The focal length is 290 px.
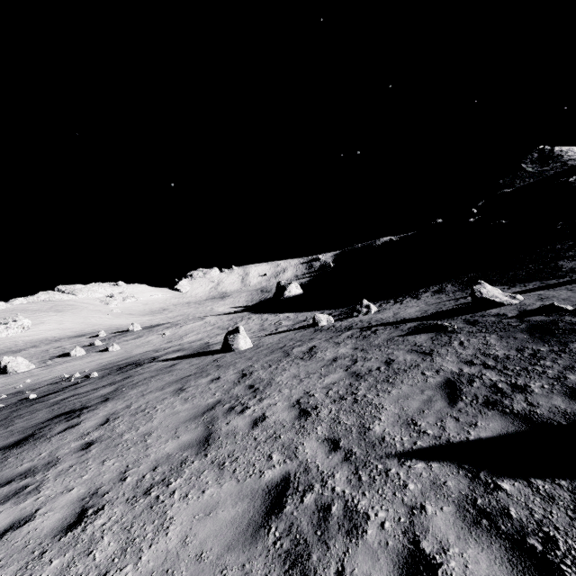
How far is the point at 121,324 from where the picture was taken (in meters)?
73.1

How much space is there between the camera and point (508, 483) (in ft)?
11.4

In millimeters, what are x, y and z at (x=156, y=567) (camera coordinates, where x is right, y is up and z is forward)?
(-1550, -3284, 3385)

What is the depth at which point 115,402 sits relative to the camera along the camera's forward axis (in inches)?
380

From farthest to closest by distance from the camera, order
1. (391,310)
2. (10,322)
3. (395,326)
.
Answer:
1. (10,322)
2. (391,310)
3. (395,326)

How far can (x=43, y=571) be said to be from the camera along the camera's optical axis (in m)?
3.57

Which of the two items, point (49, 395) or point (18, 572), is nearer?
point (18, 572)

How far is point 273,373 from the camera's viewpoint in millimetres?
9516

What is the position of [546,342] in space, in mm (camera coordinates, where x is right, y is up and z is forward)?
(6226, -1310, 6930)

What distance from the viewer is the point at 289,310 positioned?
123ft

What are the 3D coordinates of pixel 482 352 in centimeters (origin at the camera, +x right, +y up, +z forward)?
(496, -164, 732)

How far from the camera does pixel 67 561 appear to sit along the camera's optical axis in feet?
12.0

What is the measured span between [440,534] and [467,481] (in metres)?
0.87

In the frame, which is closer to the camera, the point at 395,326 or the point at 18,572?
the point at 18,572

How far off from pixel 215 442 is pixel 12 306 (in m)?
103

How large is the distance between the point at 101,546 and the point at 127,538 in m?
0.32

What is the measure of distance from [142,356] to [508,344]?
70.0ft

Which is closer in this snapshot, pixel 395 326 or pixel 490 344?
pixel 490 344

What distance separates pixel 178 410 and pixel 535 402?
7918 millimetres

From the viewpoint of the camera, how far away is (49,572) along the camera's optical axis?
3539 millimetres

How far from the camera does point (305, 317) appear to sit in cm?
3031

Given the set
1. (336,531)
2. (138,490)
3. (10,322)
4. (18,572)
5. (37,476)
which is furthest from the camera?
(10,322)

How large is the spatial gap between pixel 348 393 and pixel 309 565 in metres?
3.96
